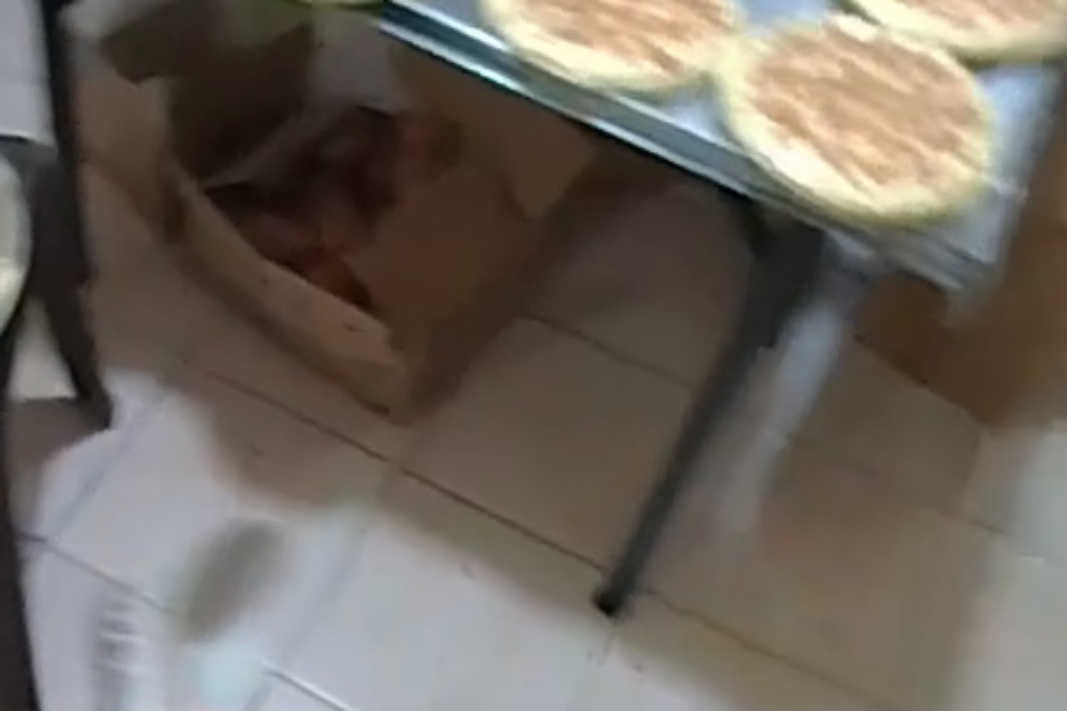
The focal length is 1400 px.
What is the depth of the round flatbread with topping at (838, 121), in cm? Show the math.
Opposite edges: (716, 66), (991, 177)
Real span ≈ 21.9 cm
Span in pixels = √((991 - 716)² + (177 - 66)²) = 297 px
Distance = focal length · real span / span in pixels = 1400 · 21.9 / 297 = 103.2 cm
